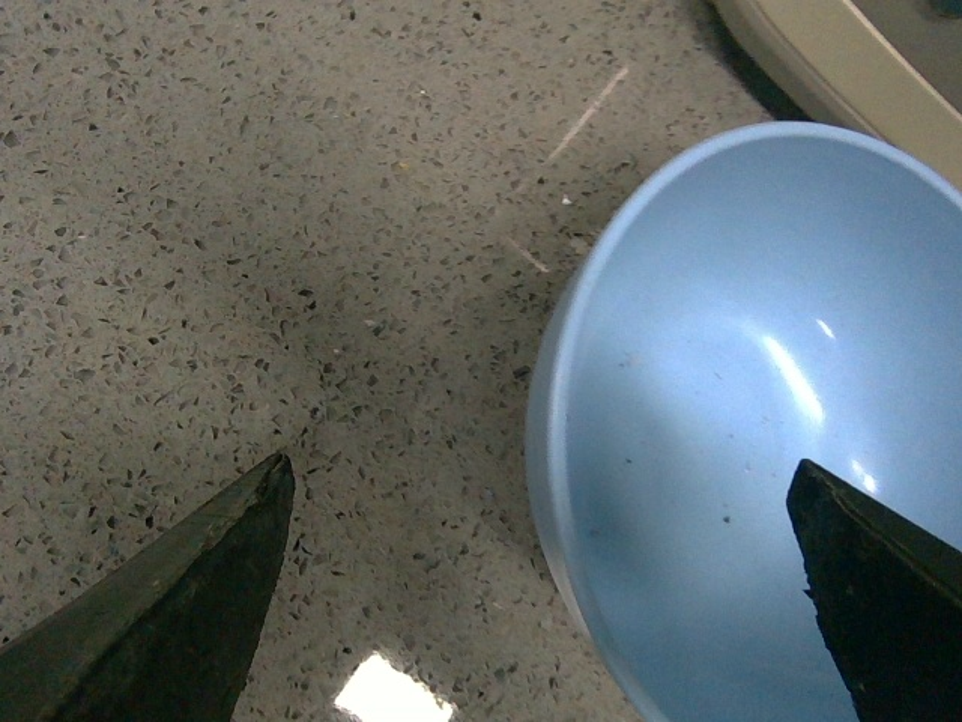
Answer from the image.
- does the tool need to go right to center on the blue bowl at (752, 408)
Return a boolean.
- true
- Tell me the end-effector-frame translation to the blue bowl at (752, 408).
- 6.8 cm to the right, 2.9 cm down, 6.5 cm forward
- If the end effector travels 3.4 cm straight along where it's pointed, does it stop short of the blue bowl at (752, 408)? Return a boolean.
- true
